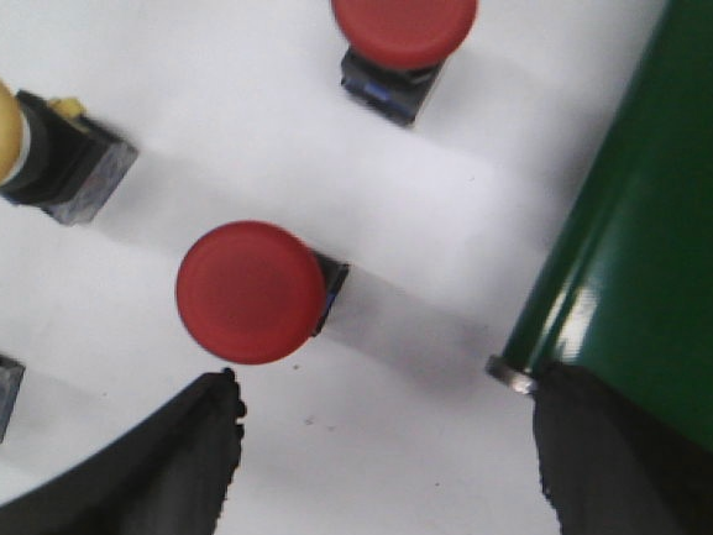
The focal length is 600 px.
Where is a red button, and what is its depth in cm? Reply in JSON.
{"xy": [250, 281], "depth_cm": 15.6}
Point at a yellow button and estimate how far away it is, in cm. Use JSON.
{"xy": [5, 111], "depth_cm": 15.6}
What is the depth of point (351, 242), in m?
0.230
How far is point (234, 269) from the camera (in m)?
0.157
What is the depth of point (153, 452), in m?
0.086
